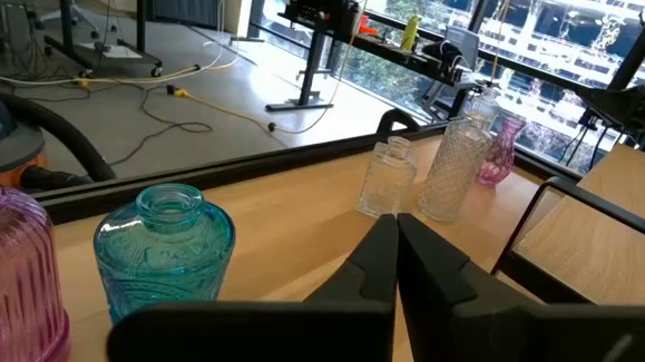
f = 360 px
> what move, relative to the hand itself, reaches the teal-blue vase near (x=164, y=238)
In centimeters, please.
Left 11.3cm, down 4.6cm, forward 6.7cm
> What advance is still needed to bring the fingertips level with the ribbed pink vase near (x=33, y=315), in centimeters?
About 3.9cm
> Must the jaws be moved left so they line up with the ribbed pink vase near (x=33, y=315)?
Yes
> The ribbed pink vase near (x=33, y=315) relative to the end effector axis, up/down, as seen from the wrist camera, in centimeters?
Down 7.0cm
